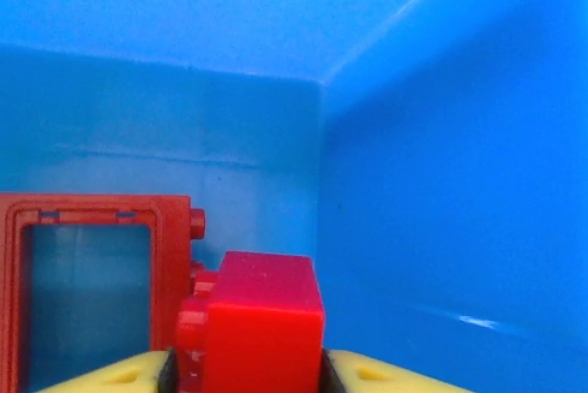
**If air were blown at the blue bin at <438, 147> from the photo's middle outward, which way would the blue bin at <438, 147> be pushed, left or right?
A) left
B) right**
B) right

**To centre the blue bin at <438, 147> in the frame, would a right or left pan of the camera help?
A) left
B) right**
B) right

